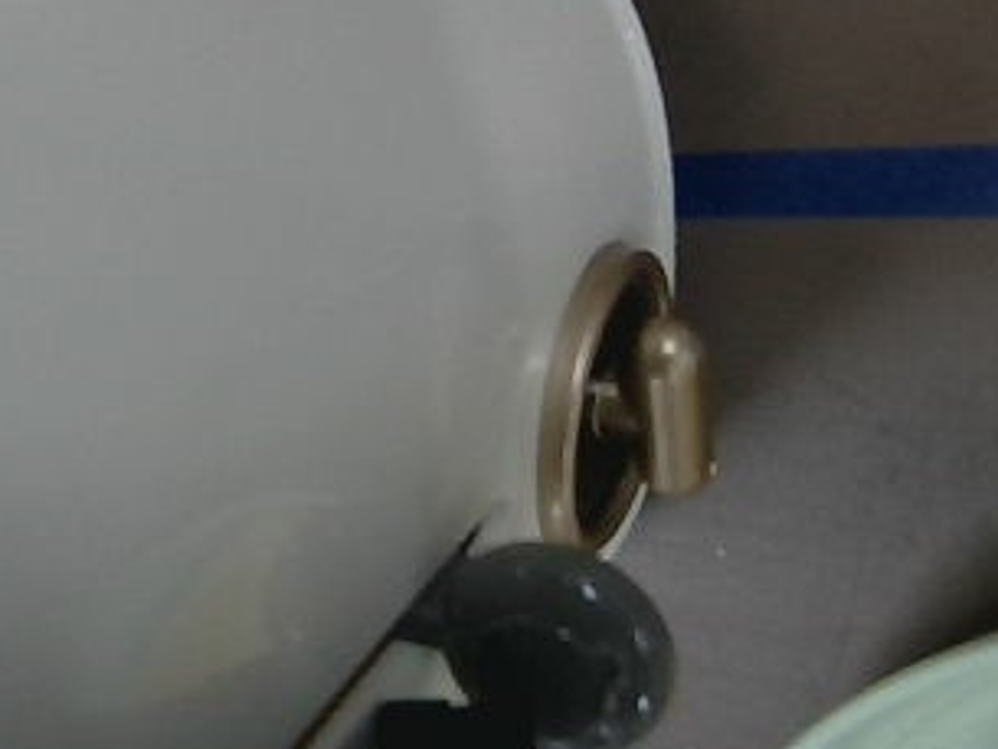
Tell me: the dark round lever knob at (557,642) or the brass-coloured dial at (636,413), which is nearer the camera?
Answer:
the dark round lever knob
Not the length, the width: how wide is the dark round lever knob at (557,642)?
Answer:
26 mm
